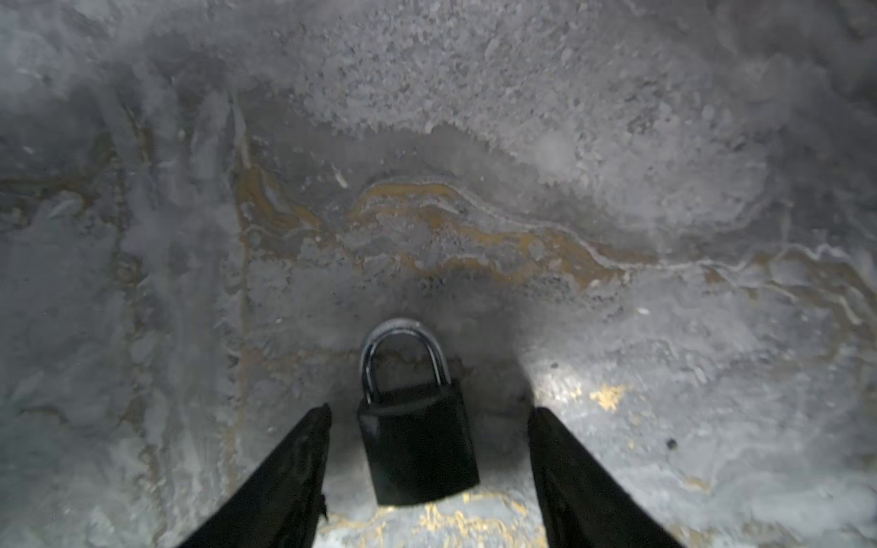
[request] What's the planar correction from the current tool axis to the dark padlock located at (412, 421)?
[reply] 0.005 m to the left, 0.009 m up
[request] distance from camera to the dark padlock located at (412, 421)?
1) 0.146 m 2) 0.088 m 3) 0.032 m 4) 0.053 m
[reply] 2
